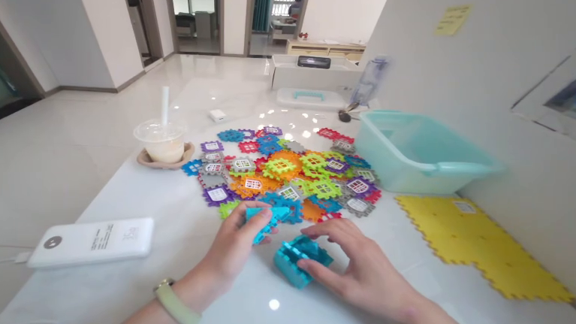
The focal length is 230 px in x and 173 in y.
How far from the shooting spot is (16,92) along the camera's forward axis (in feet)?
5.92

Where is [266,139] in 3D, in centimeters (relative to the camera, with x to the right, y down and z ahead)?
(-5.8, -7.9, 61.1)

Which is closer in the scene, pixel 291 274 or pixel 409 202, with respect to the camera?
pixel 291 274

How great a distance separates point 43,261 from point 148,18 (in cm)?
396.7

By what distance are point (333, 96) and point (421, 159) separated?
467 mm

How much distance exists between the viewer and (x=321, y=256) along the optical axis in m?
0.35

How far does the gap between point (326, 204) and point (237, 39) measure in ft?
13.93

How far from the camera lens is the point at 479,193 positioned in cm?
53.5

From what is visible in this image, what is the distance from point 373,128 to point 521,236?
316mm

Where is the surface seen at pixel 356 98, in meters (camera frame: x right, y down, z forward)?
(0.252, -0.320, 0.897)

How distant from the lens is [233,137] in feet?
1.96

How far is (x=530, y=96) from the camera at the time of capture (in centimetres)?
43.9

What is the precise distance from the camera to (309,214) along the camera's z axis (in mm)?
449

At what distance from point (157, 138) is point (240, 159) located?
186 mm

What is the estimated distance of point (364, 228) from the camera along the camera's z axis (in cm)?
49.9

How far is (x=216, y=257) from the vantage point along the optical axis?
0.28m

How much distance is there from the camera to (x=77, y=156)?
1454 millimetres

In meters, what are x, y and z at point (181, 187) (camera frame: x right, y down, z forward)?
(-0.211, 0.067, 0.449)

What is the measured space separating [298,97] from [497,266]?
717 millimetres
